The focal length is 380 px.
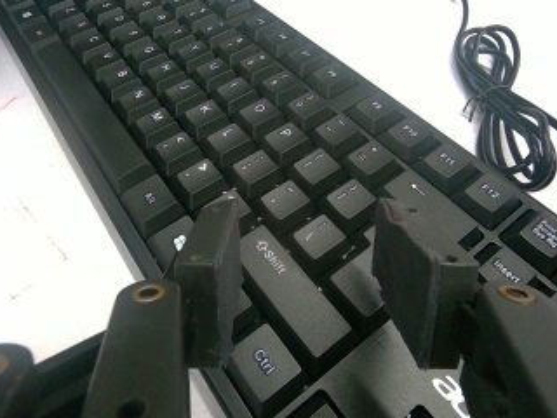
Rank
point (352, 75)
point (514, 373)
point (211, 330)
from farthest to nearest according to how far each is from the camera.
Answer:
point (352, 75) → point (211, 330) → point (514, 373)

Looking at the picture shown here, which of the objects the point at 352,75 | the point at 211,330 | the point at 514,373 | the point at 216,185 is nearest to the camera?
the point at 514,373

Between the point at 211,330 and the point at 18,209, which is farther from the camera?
the point at 18,209

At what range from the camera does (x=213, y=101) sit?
165mm

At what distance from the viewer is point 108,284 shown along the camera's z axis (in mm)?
138

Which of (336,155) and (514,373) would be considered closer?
(514,373)

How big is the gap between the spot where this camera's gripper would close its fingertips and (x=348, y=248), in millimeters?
23

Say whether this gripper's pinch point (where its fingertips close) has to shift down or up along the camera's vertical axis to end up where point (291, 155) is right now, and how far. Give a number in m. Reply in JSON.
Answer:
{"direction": "up", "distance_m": 0.029}

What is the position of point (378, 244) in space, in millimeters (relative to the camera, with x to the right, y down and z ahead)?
(25, 9, 95)

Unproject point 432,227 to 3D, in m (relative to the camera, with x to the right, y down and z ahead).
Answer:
(0.033, 0.004, 0.082)

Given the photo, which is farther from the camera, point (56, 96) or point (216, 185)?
point (56, 96)

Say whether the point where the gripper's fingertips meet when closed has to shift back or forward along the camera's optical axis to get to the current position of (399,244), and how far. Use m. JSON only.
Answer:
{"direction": "back", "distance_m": 0.029}

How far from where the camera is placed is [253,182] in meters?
0.138

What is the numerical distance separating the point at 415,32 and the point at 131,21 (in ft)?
0.548

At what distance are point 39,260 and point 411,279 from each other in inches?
5.39

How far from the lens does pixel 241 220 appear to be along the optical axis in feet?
0.427

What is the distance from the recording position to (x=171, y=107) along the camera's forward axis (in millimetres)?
168

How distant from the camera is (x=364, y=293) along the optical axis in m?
0.115

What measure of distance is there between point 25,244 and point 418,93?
0.647ft

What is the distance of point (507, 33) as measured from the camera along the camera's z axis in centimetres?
21.1

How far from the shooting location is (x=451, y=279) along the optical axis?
70 millimetres

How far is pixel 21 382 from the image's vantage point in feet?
0.172

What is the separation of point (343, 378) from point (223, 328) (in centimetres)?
4.6

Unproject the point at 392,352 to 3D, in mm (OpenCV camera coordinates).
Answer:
(33, 41, 108)

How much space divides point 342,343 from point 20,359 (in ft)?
0.261

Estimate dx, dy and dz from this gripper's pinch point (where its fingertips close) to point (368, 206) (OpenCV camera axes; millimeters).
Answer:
(24, -9, 20)

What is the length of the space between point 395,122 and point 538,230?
0.220ft
